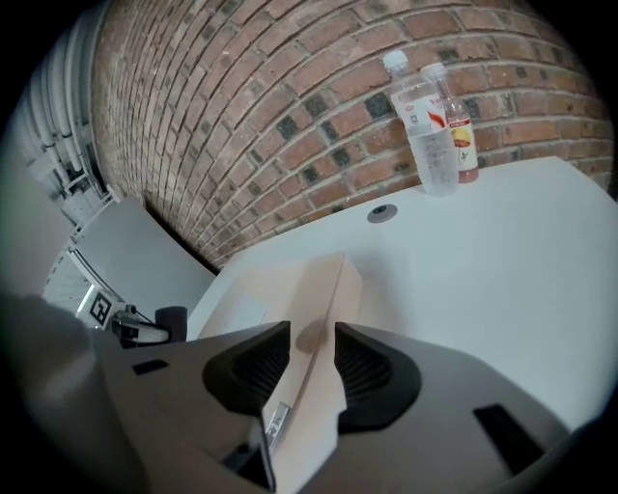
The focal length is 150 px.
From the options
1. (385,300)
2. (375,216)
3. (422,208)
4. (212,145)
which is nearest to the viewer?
(385,300)

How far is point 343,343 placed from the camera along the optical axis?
3.57 inches

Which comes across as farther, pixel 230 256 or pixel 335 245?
pixel 230 256

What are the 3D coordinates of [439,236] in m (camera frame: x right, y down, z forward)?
(0.169, -0.018, 0.156)

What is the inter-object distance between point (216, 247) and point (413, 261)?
0.909 meters

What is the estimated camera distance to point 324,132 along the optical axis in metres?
0.251

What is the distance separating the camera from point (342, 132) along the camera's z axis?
0.242 metres

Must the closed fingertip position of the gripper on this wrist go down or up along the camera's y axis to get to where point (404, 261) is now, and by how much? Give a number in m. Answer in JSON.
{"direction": "up", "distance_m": 0.038}

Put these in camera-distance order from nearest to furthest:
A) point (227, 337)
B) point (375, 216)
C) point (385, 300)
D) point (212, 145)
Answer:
point (227, 337) < point (385, 300) < point (375, 216) < point (212, 145)

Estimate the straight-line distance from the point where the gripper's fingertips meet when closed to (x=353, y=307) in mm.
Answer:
71

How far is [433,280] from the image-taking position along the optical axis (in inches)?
5.15

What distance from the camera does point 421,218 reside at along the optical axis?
0.634 ft

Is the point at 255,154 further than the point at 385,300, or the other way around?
the point at 255,154

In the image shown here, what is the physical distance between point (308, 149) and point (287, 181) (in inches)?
4.10

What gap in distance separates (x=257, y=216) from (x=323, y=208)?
0.242 m

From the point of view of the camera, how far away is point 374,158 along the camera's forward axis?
26.1 centimetres

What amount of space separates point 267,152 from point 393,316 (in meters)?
0.408

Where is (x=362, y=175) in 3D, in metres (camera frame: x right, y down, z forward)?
(0.113, -0.169, 0.294)

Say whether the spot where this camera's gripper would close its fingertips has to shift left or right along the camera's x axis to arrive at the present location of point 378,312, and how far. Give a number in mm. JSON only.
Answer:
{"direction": "right", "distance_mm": 81}

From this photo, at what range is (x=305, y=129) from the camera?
10.06 inches

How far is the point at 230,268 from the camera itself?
0.599m

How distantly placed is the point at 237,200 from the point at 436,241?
54.1 centimetres

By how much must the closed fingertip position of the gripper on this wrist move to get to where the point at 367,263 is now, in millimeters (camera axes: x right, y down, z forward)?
(87, -34, 96)

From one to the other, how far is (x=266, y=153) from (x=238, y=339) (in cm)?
38.8

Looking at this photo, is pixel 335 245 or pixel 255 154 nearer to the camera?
pixel 335 245

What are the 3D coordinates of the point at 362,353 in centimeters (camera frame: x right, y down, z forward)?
(2.9, 5.8, 7.0)

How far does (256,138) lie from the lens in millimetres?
290
